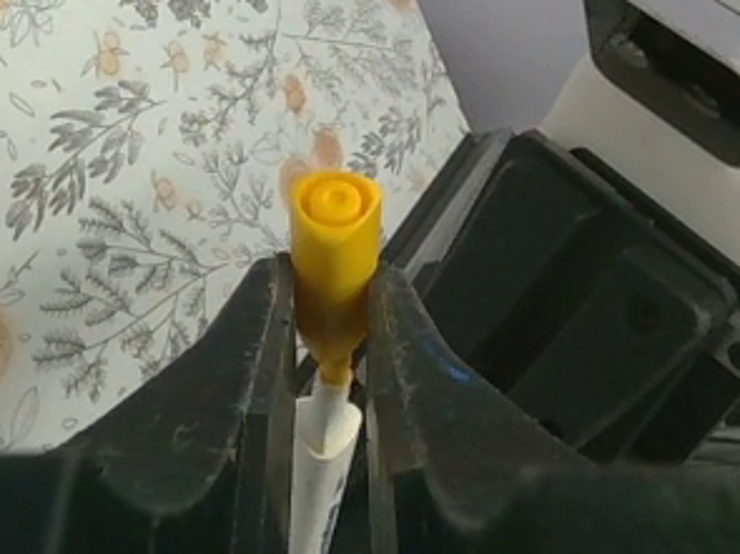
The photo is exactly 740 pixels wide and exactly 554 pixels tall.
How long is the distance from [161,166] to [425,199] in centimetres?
24.8

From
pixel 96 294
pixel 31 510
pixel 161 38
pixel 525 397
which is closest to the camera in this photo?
pixel 31 510

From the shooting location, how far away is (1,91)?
36.1 cm

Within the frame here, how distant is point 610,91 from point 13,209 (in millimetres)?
233

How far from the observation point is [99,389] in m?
0.382

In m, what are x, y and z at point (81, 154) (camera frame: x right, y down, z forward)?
(-0.117, -0.050, 0.392)

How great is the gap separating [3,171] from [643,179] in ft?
0.793

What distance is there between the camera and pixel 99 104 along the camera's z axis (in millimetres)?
405

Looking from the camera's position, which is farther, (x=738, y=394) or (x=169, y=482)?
(x=738, y=394)

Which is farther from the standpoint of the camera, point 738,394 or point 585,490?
point 738,394

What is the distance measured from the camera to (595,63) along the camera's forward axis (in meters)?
0.215

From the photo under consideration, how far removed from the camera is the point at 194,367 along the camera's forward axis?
100mm

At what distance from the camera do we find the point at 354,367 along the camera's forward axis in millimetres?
153

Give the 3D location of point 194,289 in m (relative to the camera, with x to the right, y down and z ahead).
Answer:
(-0.078, 0.005, 0.438)

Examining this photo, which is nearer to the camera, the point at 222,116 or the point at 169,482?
the point at 169,482

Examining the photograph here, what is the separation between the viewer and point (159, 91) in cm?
43.8

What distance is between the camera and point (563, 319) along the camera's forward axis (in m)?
0.214

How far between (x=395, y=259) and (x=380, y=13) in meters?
0.167

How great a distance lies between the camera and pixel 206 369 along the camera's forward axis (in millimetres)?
100

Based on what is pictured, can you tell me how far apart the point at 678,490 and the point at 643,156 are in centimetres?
19.0

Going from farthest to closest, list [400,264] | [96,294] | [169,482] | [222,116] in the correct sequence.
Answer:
[400,264] > [222,116] > [96,294] > [169,482]

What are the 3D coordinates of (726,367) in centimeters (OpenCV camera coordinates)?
(7.5, 1.9, 21.3)

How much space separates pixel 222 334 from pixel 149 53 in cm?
35.3
